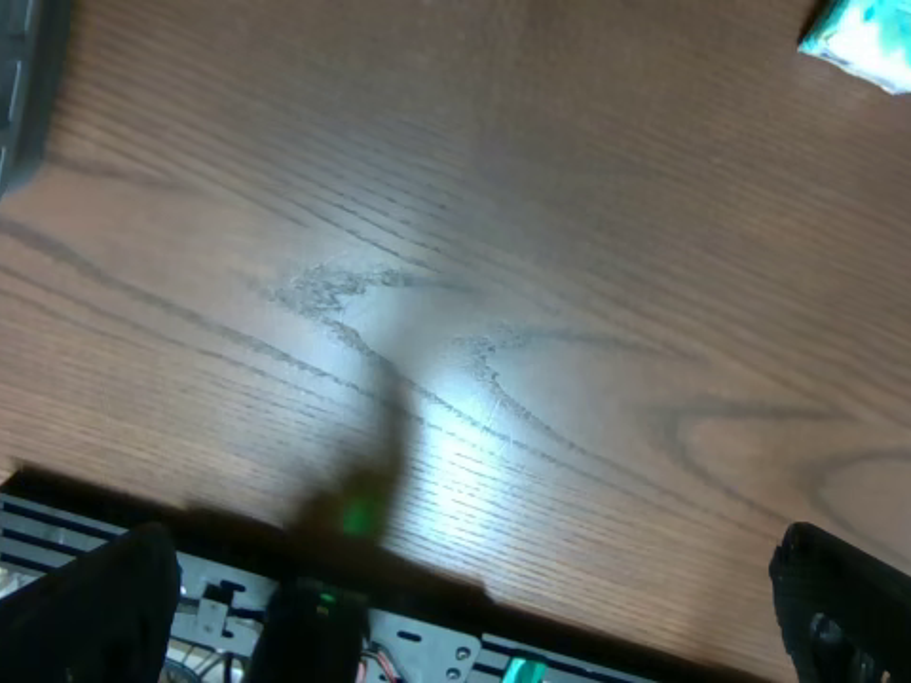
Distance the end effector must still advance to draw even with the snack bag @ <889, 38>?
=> Looks like 20.1 centimeters.
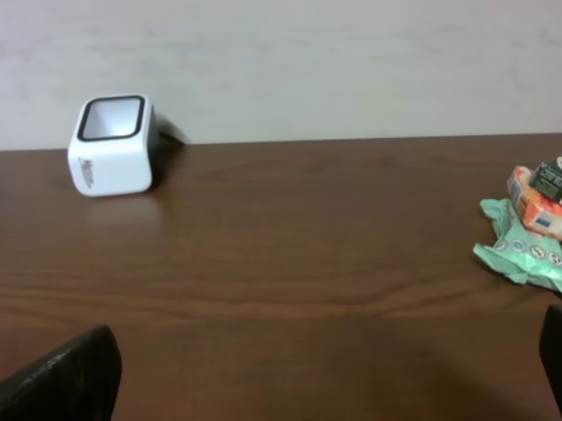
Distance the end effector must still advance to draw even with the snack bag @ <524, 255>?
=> Looks like 21.7 centimeters.
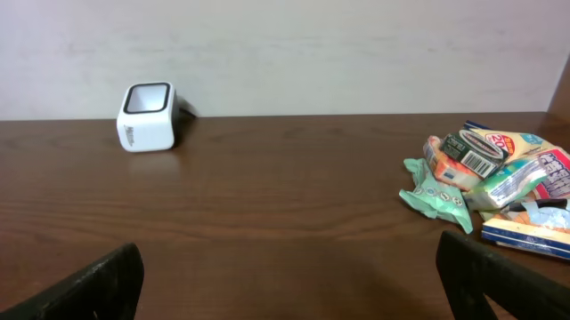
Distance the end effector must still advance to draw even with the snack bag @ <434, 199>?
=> Looks like 21.3 centimeters.
